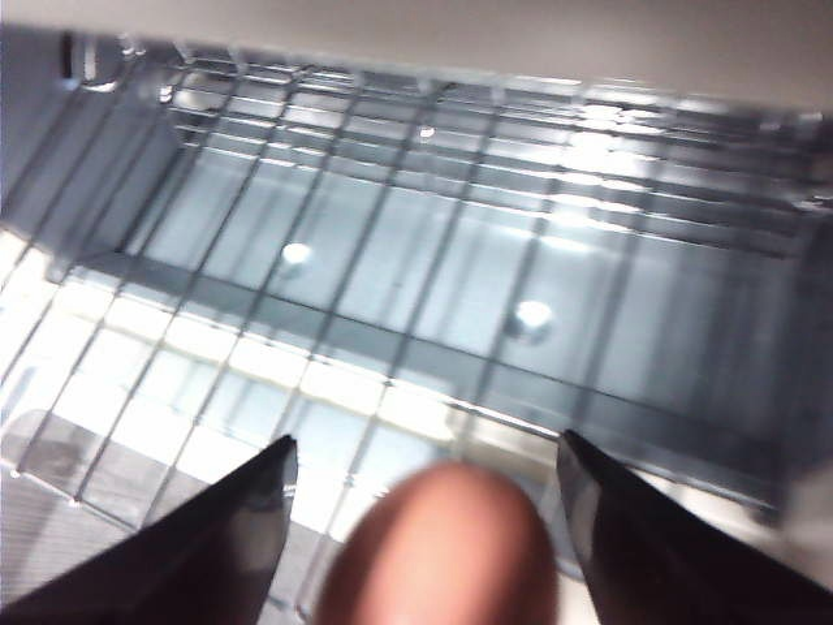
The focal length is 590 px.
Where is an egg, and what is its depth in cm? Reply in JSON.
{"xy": [443, 548], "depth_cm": 10.6}
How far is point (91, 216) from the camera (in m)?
0.249
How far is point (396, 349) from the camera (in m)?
0.218
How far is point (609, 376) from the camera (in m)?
0.197
